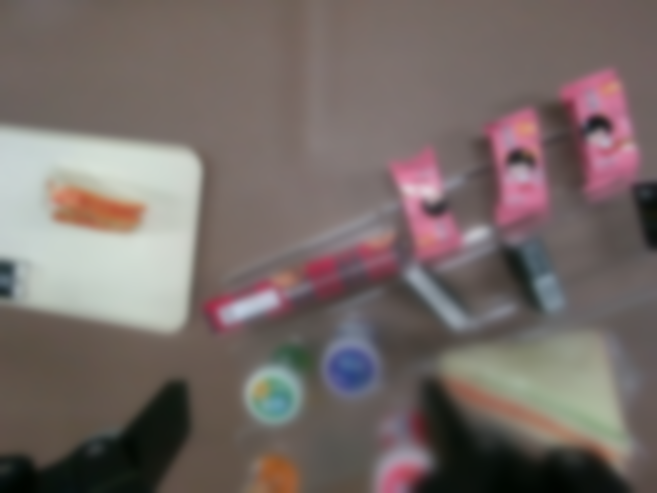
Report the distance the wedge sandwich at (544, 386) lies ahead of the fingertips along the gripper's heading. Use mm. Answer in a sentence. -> Only counting the approach direction, the wedge sandwich at (544, 386) is forward of the fingertip plane by 140mm.
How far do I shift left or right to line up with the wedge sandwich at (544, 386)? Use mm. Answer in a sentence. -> The lateral shift required before the jaws line up with the wedge sandwich at (544, 386) is 172mm right.
